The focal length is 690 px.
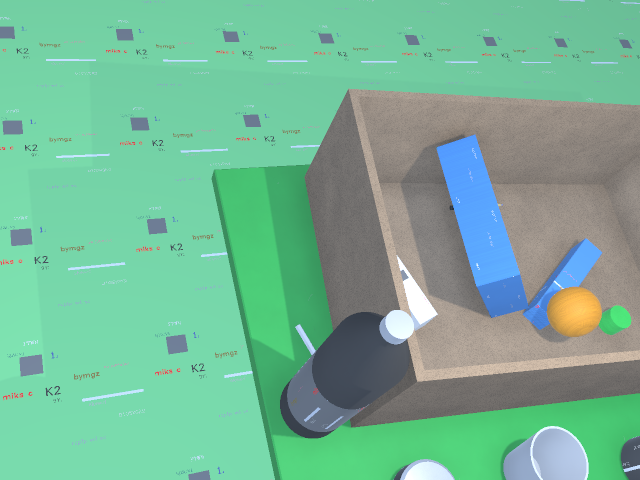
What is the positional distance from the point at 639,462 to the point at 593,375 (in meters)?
0.203

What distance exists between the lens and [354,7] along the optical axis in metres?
2.527

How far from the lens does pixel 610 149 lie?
1.167m

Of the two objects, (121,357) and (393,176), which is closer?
(393,176)

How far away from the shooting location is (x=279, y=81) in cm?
225.6

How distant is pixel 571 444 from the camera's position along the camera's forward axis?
0.924 meters

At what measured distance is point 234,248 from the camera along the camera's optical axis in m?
1.004

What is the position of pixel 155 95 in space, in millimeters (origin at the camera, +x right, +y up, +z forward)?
(-501, 440, 2087)

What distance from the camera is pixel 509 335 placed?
1.069 m

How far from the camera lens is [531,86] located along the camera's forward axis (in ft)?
8.559

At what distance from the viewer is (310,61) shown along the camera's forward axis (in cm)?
233.8

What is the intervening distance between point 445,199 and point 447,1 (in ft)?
5.880

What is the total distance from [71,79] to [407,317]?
167.6 centimetres

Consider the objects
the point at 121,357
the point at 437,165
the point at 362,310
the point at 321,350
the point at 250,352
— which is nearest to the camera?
the point at 321,350

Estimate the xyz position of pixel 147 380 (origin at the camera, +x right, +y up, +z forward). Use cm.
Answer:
(-42.4, -34.5, 168.6)

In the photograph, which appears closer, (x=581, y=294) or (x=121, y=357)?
(x=581, y=294)

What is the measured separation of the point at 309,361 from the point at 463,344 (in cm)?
32.4

